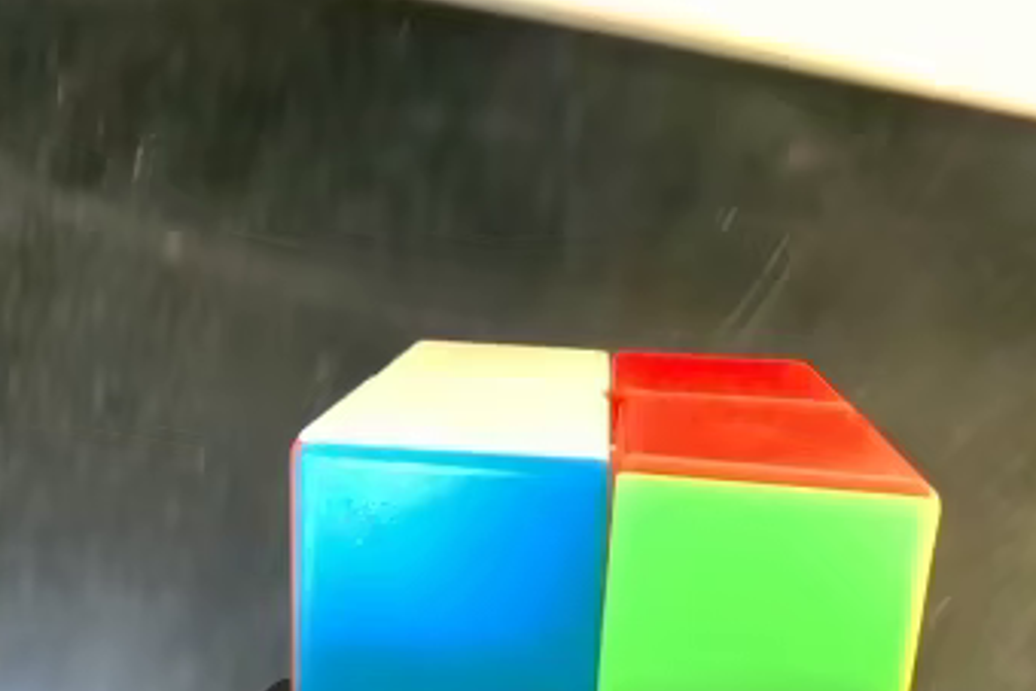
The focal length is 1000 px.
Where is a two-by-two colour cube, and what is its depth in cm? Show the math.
Pixel: (617, 537)
Endpoints: (297, 639), (915, 639)
Size in pixels = 915 - 297 = 618 px
True size ≈ 4.8 cm
Depth = focal length · true size / size in pixels = 1000 · 4.8 / 618 = 7.8 cm
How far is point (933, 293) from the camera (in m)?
0.254
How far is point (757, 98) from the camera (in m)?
0.252
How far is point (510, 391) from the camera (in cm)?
10.1
